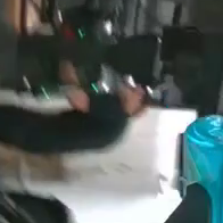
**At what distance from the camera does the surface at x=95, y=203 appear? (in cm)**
I'd estimate 461.3 centimetres.

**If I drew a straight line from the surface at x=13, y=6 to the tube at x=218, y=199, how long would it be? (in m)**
Roughly 1.840 metres in a straight line.

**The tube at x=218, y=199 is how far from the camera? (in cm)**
The tube at x=218, y=199 sits about 9.3 centimetres away.

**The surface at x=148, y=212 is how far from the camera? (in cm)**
459.7 centimetres or so.

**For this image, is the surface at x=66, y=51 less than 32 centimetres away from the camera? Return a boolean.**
False

